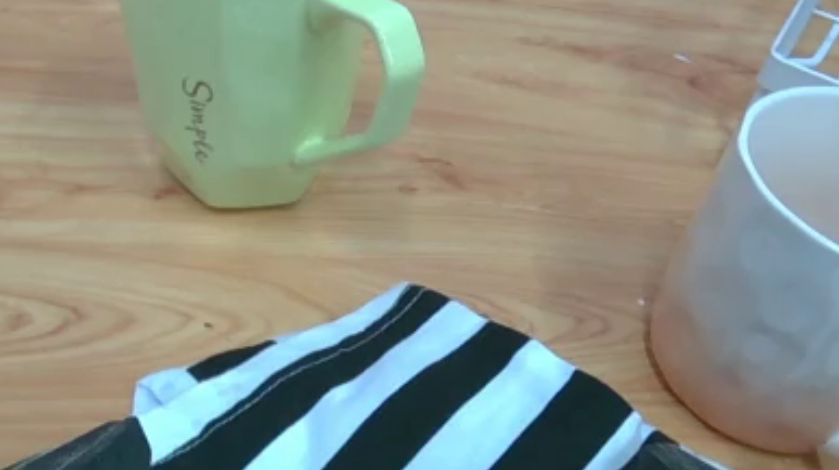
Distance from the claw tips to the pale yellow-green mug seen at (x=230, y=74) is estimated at 16 cm.
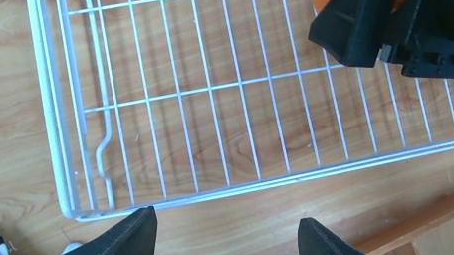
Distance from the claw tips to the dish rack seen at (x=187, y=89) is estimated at 24 cm.
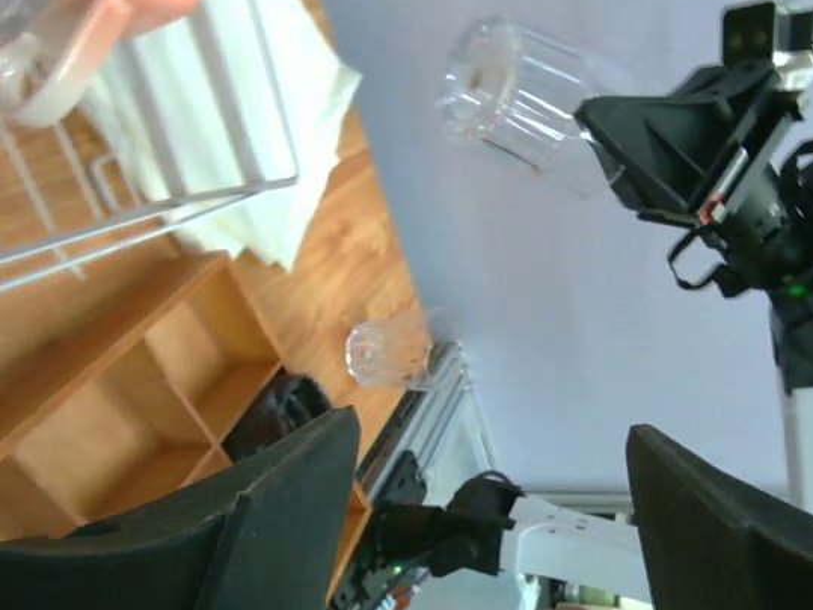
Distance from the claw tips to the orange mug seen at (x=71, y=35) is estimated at 24 cm.
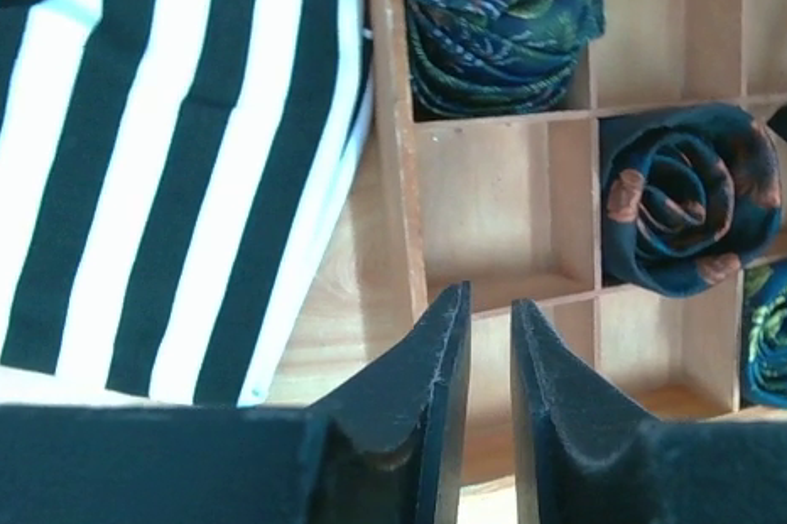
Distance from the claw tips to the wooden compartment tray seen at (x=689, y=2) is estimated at 27 cm.
